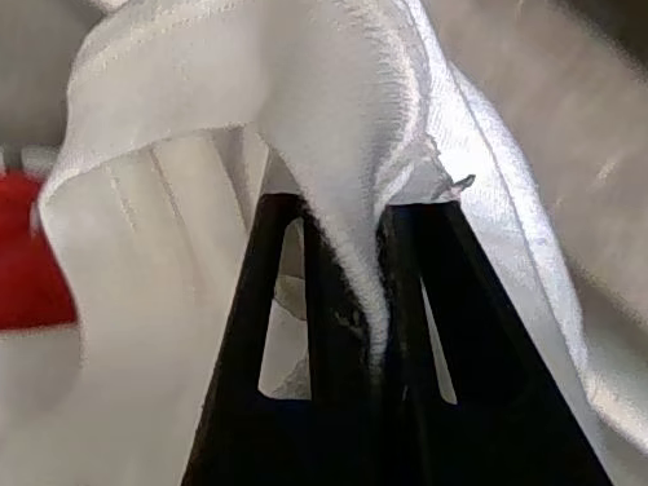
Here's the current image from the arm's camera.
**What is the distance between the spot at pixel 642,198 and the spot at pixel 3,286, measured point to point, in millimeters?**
250 millimeters

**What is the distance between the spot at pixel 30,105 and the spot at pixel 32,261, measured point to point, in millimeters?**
376 millimeters

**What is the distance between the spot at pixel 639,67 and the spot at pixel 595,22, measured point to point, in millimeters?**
27 millimeters

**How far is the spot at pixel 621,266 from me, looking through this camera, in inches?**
13.6 inches

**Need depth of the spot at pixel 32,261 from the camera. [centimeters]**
22.4 centimeters

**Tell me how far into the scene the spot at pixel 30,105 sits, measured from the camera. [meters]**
0.565 meters

